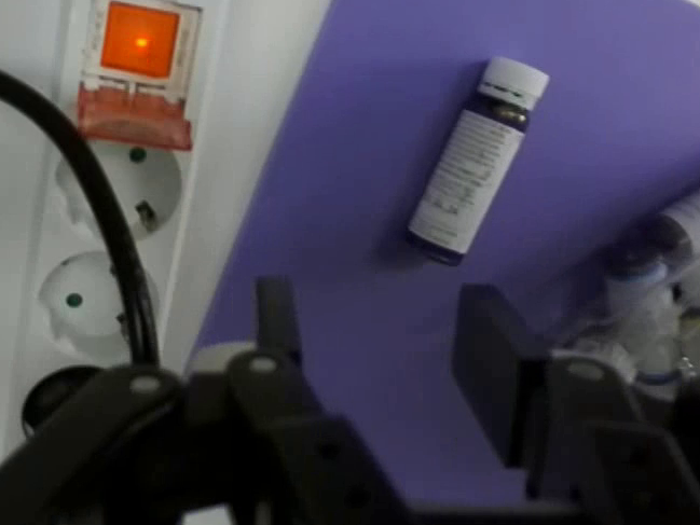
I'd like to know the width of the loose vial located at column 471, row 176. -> 2.5 cm.
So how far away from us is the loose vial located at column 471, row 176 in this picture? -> 29.2 cm.
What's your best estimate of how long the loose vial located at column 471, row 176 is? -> 7.6 cm.
